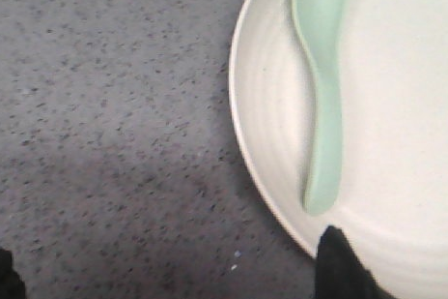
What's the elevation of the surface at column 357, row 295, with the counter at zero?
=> 151 millimetres
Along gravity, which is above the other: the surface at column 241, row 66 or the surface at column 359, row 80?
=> the surface at column 241, row 66
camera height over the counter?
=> 242 millimetres
